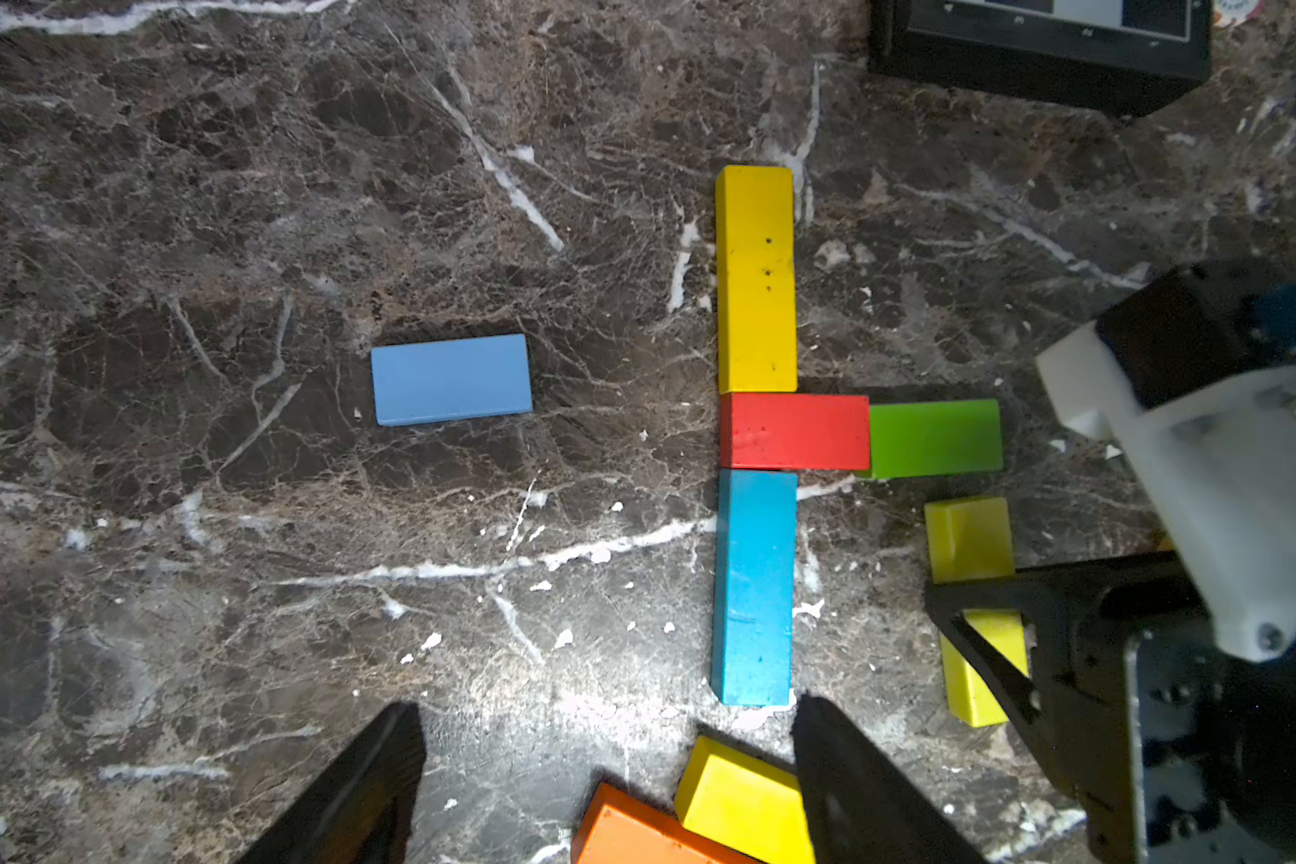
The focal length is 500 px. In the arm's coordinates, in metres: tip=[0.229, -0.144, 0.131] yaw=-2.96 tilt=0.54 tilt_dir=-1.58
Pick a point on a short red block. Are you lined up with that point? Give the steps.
Short red block: pixel (796, 431)
Spot straight below the gripper: (570, 581)
Gap right in the image ~ 0.093 m
Gap up in the image ~ 0.059 m
Image right, in the arm's axes = (cos(yaw), sin(yaw)) = (cos(-2.96), sin(-2.96)) = (-0.984, -0.181)
Image up, in the arm's axes = (-sin(yaw), cos(yaw)) = (0.181, -0.984)
Move = gap right * image right + gap up * image up = 0.093 * (-0.984, -0.181) + 0.059 * (0.181, -0.984) = (-0.081, -0.075) m
Target = tip + move = (0.229, -0.144) + (-0.081, -0.075) = (0.148, -0.219) m
Distance to move = sqrt((-0.081)**2 + (-0.075)**2) = 0.110 m
Lined up (within 0.02 m)? 0.110 >= 0.02, so no
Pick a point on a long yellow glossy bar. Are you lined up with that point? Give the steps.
Long yellow glossy bar: pixel (755, 280)
Spot straight below the gripper: (570, 581)
Gap right in the image ~ 0.077 m
Gap up in the image ~ 0.118 m
Image right, in the arm's axes = (cos(yaw), sin(yaw)) = (cos(-2.96), sin(-2.96)) = (-0.984, -0.181)
Image up, in the arm's axes = (-sin(yaw), cos(yaw)) = (0.181, -0.984)
Move = gap right * image right + gap up * image up = 0.077 * (-0.984, -0.181) + 0.118 * (0.181, -0.984) = (-0.054, -0.130) m
Target = tip + move = (0.229, -0.144) + (-0.054, -0.130) = (0.175, -0.274) m
Distance to move = sqrt((-0.054)**2 + (-0.130)**2) = 0.141 m
Lined up (within 0.02 m)? 0.141 >= 0.02, so no
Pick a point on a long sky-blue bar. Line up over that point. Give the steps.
Long sky-blue bar: pixel (755, 588)
Spot straight below the gripper: (570, 581)
Gap right in the image ~ 0.075 m
Gap up in the image ~ -0.001 m
Image right, in the arm's axes = (cos(yaw), sin(yaw)) = (cos(-2.96), sin(-2.96)) = (-0.984, -0.181)
Image up, in the arm's axes = (-sin(yaw), cos(yaw)) = (0.181, -0.984)
Move = gap right * image right + gap up * image up = 0.075 * (-0.984, -0.181) + (-0.001) * (0.181, -0.984) = (-0.074, -0.013) m
Target = tip + move = (0.229, -0.144) + (-0.074, -0.013) = (0.155, -0.157) m
Distance to move = sqrt((-0.074)**2 + (-0.013)**2) = 0.075 m
Lined up before moving (within 0.02 m)? 0.075 >= 0.02, so no
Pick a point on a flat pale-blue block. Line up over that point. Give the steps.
Flat pale-blue block: pixel (453, 380)
Spot straight below the gripper: (570, 581)
Gap right in the image ~ -0.047 m
Gap up in the image ~ 0.078 m
Image right, in the arm's axes = (cos(yaw), sin(yaw)) = (cos(-2.96), sin(-2.96)) = (-0.984, -0.181)
Image up, in the arm's axes = (-sin(yaw), cos(yaw)) = (0.181, -0.984)
Move = gap right * image right + gap up * image up = -0.047 * (-0.984, -0.181) + 0.078 * (0.181, -0.984) = (0.060, -0.068) m
Target = tip + move = (0.229, -0.144) + (0.060, -0.068) = (0.289, -0.212) m
Distance to move = sqrt(0.060**2 + (-0.068)**2) = 0.091 m
Lined up before moving (within 0.02 m)? 0.091 >= 0.02, so no
